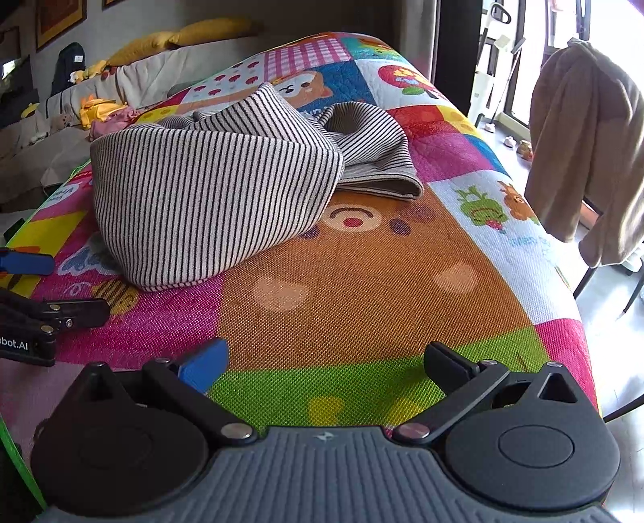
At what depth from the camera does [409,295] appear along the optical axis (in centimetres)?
18.3

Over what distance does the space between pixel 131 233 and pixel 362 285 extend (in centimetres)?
15.0

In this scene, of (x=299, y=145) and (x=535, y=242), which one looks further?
(x=535, y=242)

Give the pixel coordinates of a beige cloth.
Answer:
(583, 141)

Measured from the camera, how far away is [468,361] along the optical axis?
0.099 metres

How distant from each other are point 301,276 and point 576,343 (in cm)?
19.3

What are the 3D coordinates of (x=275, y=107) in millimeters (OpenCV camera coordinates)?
(-32, -106, 170)

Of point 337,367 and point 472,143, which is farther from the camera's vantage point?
point 472,143

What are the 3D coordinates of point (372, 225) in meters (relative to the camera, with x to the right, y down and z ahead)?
(0.038, -0.038, 0.238)

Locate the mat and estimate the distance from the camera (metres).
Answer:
(362, 281), 0.190 metres

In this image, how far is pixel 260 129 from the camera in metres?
0.168

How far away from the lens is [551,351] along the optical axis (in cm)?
14.0

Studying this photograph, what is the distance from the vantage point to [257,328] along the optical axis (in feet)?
0.532

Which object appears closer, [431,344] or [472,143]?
[431,344]

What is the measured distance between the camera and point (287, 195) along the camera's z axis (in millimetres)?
186

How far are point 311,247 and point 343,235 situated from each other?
28 mm

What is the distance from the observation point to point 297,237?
8.79 inches

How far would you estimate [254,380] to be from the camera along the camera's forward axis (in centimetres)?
13.8

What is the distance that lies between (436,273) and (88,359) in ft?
0.776
